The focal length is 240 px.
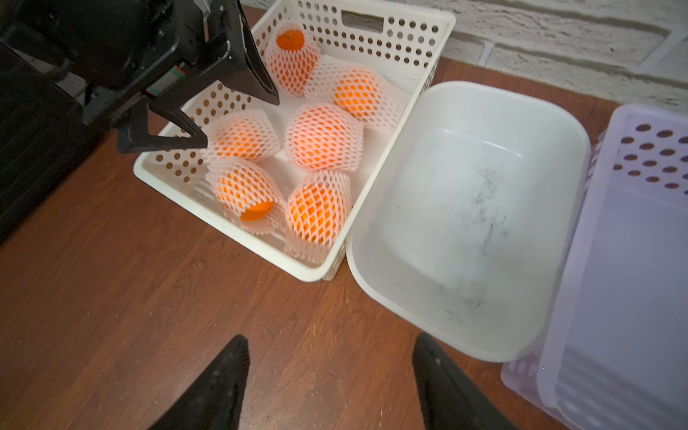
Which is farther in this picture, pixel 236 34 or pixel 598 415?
pixel 598 415

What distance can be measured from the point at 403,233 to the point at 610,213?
215 millimetres

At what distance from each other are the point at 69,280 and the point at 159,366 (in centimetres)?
18.6

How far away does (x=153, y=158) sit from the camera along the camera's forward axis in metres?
0.284

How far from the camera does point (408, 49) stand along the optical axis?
353 mm

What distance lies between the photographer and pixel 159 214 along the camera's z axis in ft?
1.120

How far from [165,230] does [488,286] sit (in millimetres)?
398

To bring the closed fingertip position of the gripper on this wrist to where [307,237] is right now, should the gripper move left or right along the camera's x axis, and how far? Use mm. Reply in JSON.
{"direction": "left", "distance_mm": 26}

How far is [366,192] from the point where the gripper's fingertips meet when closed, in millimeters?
144

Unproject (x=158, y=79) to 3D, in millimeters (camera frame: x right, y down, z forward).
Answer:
(-113, -80, 157)

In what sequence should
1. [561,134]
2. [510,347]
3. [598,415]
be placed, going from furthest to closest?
[561,134] → [598,415] → [510,347]

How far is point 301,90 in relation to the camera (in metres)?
0.355

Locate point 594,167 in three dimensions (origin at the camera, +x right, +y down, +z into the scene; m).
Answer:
(0.214, -0.033, 0.196)

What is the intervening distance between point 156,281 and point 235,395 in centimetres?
29.0

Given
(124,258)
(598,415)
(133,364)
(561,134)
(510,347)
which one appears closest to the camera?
(510,347)

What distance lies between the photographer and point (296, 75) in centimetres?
34.1

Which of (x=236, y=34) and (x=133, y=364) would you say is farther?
(x=133, y=364)

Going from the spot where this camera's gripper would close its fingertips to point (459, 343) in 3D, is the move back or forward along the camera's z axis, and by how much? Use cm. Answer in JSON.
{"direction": "forward", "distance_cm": 8.0}

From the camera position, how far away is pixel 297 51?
0.326 m

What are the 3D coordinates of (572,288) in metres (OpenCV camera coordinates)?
(0.164, 0.049, 0.165)

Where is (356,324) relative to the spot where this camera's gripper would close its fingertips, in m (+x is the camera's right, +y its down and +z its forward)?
(0.025, 0.059, 0.156)

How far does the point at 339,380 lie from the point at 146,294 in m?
0.252

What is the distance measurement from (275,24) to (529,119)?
366mm

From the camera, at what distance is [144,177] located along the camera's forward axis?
0.262 metres

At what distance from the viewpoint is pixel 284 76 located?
1.127 ft

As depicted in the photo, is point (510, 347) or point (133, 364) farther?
point (133, 364)

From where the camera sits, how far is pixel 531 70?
0.348 meters
